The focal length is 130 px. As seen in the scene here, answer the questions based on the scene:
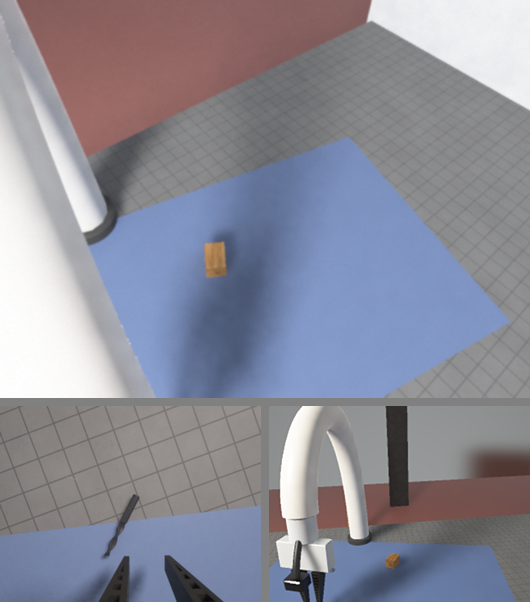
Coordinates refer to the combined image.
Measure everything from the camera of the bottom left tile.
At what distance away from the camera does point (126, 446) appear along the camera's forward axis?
120 mm

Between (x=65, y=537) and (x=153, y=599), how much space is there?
103 millimetres

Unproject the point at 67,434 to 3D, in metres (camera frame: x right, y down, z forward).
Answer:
(-0.058, -0.065, 0.120)

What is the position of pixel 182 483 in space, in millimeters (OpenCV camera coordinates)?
(48, -19, 120)

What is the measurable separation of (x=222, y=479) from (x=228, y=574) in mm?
90

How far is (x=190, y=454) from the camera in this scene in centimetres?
12.0

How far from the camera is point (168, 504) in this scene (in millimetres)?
121

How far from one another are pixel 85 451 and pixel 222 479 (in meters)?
0.130

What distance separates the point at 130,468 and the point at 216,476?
0.081m

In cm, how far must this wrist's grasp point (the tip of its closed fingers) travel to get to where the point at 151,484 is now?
6.8

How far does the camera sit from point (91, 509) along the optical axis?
12.2cm

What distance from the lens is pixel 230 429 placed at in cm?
11.9

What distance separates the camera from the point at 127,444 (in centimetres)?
12.0

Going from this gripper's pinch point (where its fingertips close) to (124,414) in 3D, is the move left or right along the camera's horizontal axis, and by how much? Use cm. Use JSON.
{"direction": "left", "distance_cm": 1.8}

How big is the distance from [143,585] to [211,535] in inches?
3.16

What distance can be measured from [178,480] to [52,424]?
12.8cm

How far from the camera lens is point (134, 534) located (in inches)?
4.79

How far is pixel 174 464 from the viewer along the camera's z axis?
0.120 meters

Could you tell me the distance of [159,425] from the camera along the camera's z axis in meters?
0.119

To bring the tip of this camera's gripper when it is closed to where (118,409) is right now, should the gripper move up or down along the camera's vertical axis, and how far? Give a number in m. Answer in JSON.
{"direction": "up", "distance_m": 0.132}

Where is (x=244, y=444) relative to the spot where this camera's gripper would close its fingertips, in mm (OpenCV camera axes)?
(93, -99, 22)

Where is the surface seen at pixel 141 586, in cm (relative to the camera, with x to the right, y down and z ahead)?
(1.0, 7.9, 12.3)
